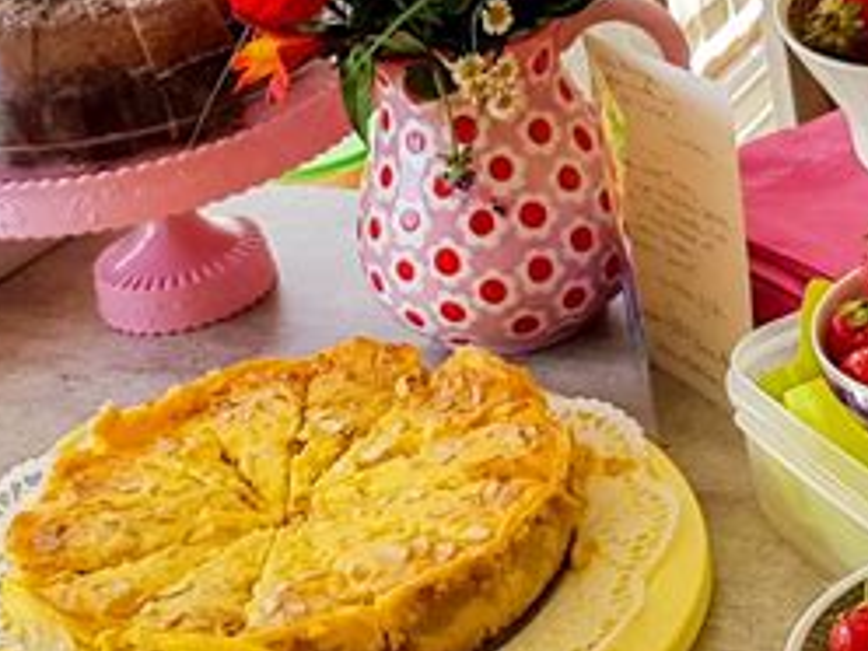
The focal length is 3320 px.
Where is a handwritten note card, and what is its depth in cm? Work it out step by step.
Location: (680, 211)
Endpoints: (645, 50), (715, 397)
Size in pixels = √((715 − 645)² + (397 − 50)²) = 354 px
Real size ≈ 18.1 cm
Depth = focal length × real size / size in pixels = 3320 × 18.1 / 354 = 169.8 cm
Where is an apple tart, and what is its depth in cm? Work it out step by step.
Location: (288, 537)
Endpoints: (8, 614), (568, 460)
Size in pixels = √((568 − 8)² + (614 − 460)²) = 581 px
Real size ≈ 28.2 cm
Depth = focal length × real size / size in pixels = 3320 × 28.2 / 581 = 161.1 cm
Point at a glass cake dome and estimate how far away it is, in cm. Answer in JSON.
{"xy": [71, 15], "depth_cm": 190.1}
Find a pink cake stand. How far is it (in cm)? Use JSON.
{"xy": [152, 211], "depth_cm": 186.9}
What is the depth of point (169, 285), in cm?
197.6
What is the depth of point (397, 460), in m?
1.68
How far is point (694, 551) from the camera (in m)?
1.60
